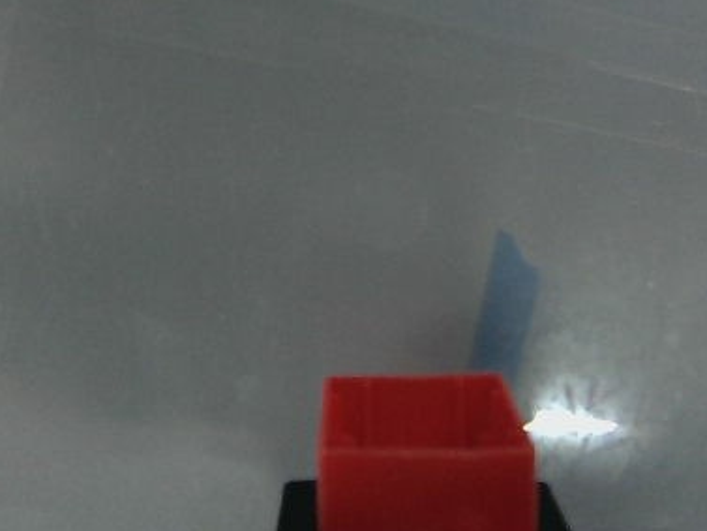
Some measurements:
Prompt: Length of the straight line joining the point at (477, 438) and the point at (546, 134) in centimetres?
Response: ~5.9 centimetres

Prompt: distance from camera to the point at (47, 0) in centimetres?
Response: The camera is 15.3 centimetres from the point at (47, 0).

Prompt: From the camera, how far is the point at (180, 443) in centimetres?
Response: I'd say 17.1 centimetres.

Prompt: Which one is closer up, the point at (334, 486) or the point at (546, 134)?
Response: The point at (334, 486), by the look of it.

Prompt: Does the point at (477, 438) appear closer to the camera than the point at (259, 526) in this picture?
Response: Yep

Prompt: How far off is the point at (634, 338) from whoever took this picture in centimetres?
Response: Maybe 17.2 centimetres.

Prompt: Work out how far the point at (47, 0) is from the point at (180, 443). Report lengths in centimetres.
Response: Somewhere around 8.7 centimetres.

